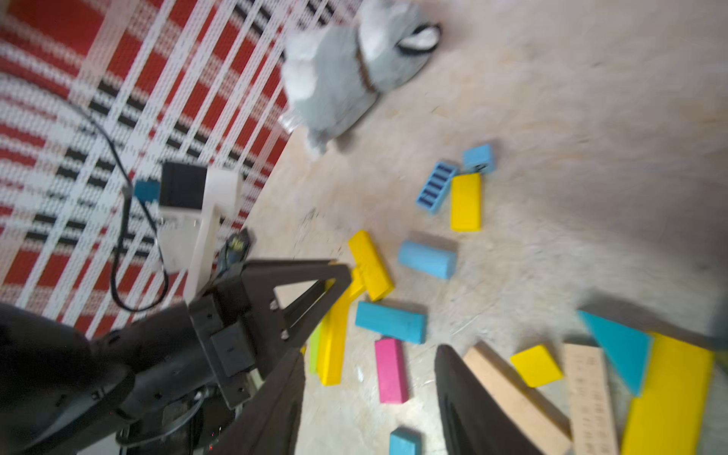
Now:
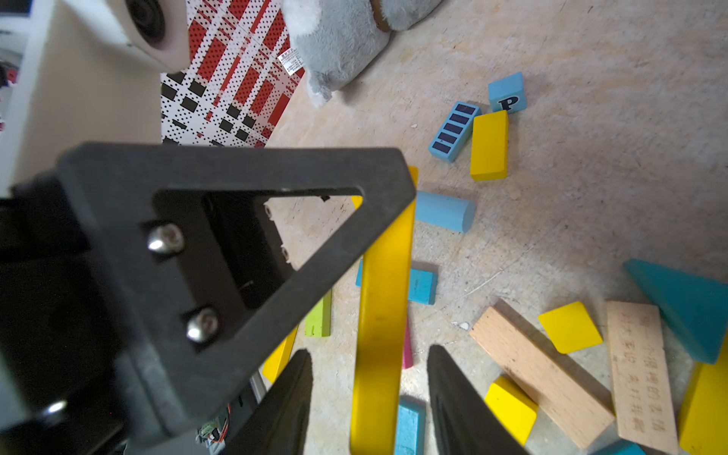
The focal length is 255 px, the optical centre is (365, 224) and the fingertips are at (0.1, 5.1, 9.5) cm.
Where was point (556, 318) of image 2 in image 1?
[525, 358]
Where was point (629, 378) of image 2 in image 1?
[582, 409]
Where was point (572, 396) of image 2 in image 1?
[538, 425]
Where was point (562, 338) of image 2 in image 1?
[531, 374]
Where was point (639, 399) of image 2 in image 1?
[589, 427]
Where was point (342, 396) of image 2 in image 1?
[345, 429]
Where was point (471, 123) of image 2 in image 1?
[450, 181]
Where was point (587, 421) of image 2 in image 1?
[551, 446]
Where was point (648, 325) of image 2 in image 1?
[594, 364]
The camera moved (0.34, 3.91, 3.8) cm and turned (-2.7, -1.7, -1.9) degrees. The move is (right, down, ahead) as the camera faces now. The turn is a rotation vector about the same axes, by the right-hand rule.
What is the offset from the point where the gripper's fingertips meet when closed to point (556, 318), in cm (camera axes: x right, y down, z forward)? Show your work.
In image 1: (525, 358)
Lens distortion: small, but non-square pixels can throw off triangulation
Depth by eye ≈ 17.8 cm
Right of the camera ≈ 13.3 cm
Down from the camera ≈ 6.2 cm
From the fingertips = (right, down, depth) - fingertips = (13.3, 6.2, 17.8) - (0.1, 5.1, 9.5) = (13.2, 1.1, 8.3) cm
If I closed now, would that point be between the fingertips? no
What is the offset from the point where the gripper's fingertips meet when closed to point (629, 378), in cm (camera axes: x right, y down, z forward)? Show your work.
In image 1: (582, 409)
Lens distortion: small
Without the rotation = (582, 409) rotated by (2.7, 1.7, 1.9) degrees = (582, 403)
Disparity in x = 582 - 629 = -47 px
Pixels from centre = 582 - 365 = 217 px
Depth = (focal length · move right - pixels from centre · move ahead) / disparity = (255 · 0.34 - 217 · 3.8) / (-47) = (86.7 - 824.6) / (-47) = -737.9 / (-47) = 15.7 cm
Right of the camera ≈ 16.3 cm
Down from the camera ≈ 8.9 cm
From the fingertips = (right, down, depth) - fingertips = (16.3, 8.9, 15.7) - (0.1, 5.1, 9.5) = (16.2, 3.8, 6.2) cm
If I closed now, would that point be between the fingertips? no
